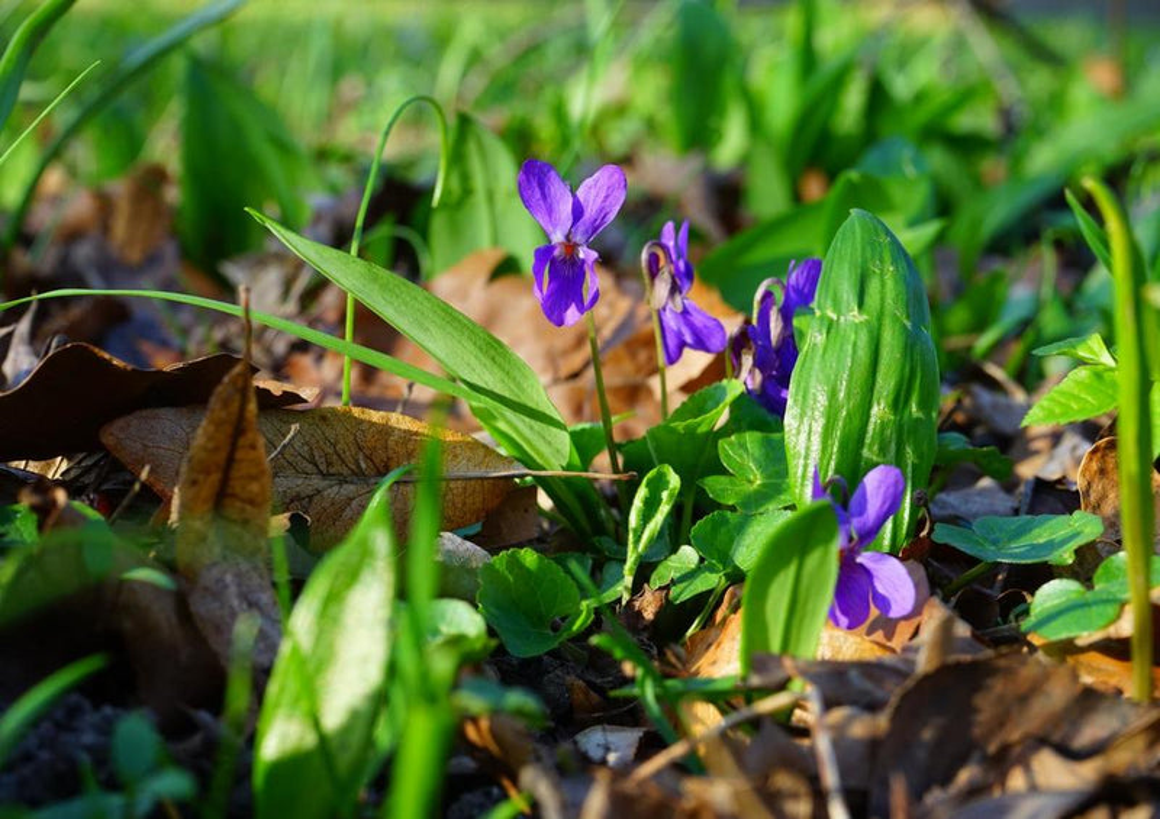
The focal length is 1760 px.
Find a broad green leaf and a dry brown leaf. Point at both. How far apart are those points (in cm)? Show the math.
Broad green leaf: at (866, 373), depth ≈ 20.9 cm
Dry brown leaf: at (325, 463), depth ≈ 22.5 cm
Gap in the image plane ≈ 6.8 cm
Depth gap = 22.5 - 20.9 = 1.6 cm
Straight-line distance = sqrt(gap in the image plane^2 + depth gap^2) = sqrt(6.8^2 + 1.6^2) = 7.0 cm
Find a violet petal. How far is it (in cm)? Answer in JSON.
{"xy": [545, 197], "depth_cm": 21.2}
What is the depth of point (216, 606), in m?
0.190
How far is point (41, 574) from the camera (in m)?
0.183
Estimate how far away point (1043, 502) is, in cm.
24.5
